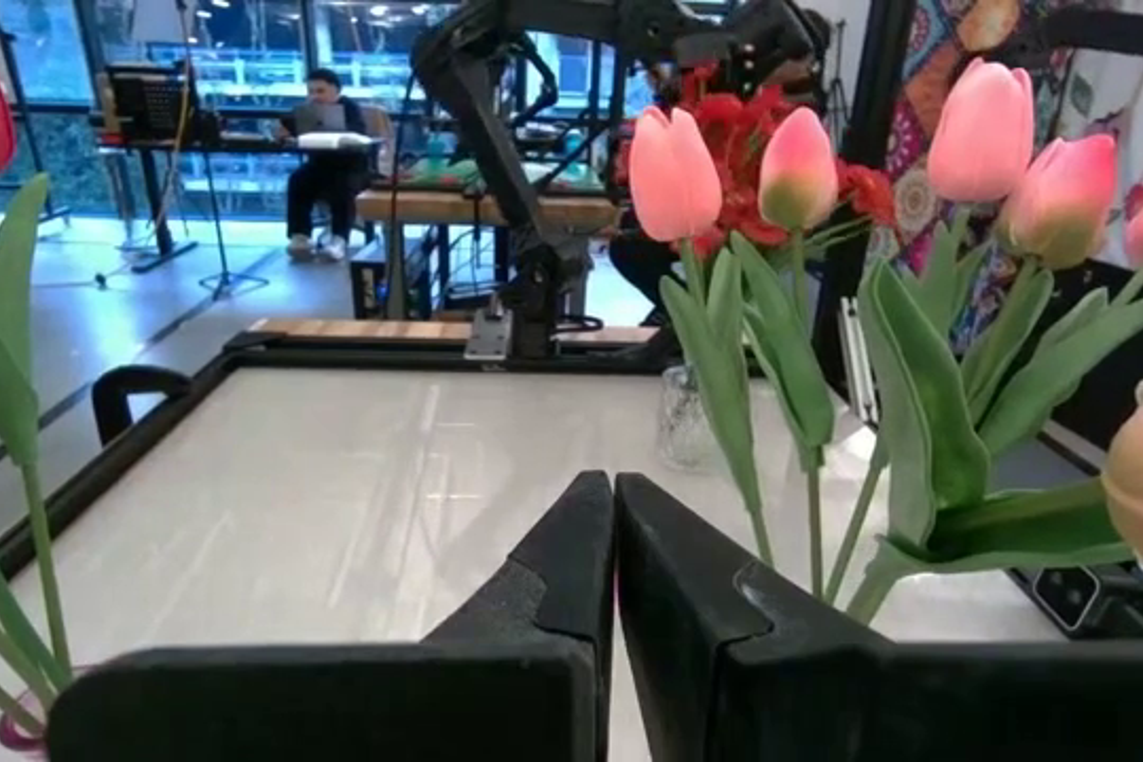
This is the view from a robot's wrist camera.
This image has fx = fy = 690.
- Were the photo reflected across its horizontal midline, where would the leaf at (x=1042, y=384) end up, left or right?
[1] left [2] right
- [2]
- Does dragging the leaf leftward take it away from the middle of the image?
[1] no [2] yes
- [1]
